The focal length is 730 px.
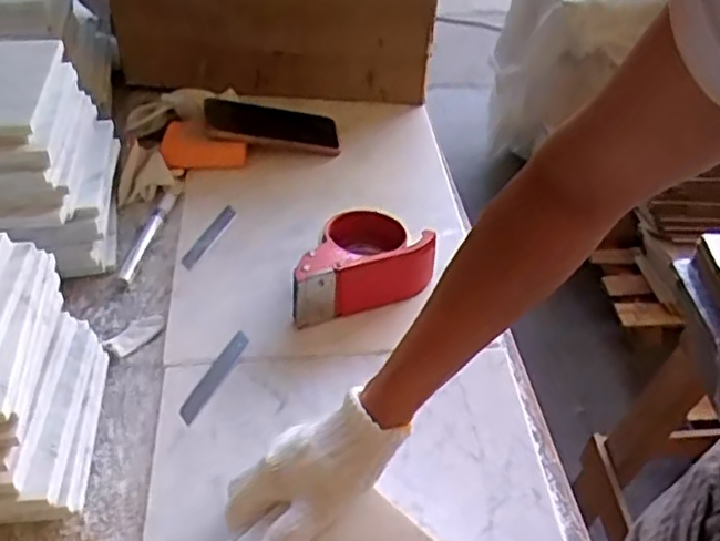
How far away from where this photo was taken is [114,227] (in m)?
0.766

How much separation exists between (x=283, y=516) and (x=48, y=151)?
0.351 metres

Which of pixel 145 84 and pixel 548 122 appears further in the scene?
pixel 548 122

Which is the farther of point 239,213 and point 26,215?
point 239,213

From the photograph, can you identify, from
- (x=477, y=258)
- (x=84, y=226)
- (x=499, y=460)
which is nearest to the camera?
(x=477, y=258)

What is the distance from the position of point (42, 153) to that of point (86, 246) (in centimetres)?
11.8

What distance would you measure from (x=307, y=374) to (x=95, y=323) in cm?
21.0

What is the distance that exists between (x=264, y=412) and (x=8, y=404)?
210 mm

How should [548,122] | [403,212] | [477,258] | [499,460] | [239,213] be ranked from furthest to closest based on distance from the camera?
[548,122], [403,212], [239,213], [499,460], [477,258]

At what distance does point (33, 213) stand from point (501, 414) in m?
0.431

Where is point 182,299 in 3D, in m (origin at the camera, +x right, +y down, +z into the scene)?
(-0.169, 0.028, 0.696)

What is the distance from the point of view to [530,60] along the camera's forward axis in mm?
1743

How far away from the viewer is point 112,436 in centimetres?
59.4

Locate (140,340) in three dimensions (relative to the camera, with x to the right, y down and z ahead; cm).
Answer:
(-19.9, 6.4, 66.3)

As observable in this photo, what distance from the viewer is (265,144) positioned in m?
0.854

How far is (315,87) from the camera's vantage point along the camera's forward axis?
95.1 centimetres

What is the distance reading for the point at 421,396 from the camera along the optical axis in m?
0.479

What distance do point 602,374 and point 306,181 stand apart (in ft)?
3.088

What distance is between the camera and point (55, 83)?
0.635 meters

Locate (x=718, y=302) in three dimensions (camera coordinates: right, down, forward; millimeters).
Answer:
(477, 42, 976)

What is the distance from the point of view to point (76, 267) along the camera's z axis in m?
0.698

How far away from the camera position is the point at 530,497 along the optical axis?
56.0 cm

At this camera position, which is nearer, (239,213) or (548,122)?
(239,213)
